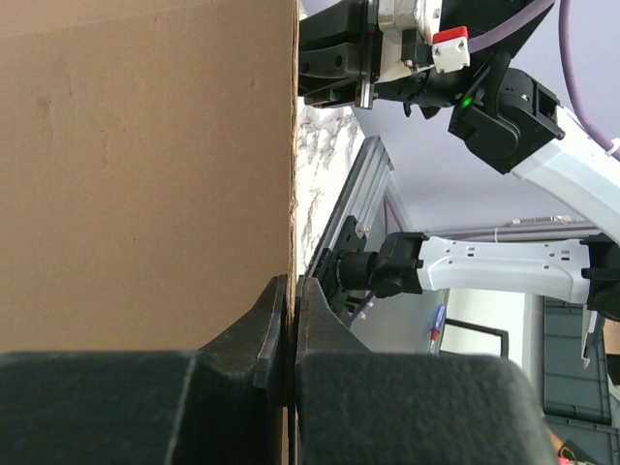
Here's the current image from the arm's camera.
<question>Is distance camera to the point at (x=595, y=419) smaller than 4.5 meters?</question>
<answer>Yes.</answer>
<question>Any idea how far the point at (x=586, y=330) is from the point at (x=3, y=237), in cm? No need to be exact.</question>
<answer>I get 86 centimeters.</answer>
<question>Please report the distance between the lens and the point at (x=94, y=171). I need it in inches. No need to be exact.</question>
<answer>The camera is 7 inches from the point at (x=94, y=171).</answer>
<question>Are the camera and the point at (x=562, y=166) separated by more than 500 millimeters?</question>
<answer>No.</answer>
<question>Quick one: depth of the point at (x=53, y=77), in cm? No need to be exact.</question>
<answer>Estimated at 17 centimeters.</answer>
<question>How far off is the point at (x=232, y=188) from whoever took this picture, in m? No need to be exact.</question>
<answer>0.16 meters from the camera.</answer>
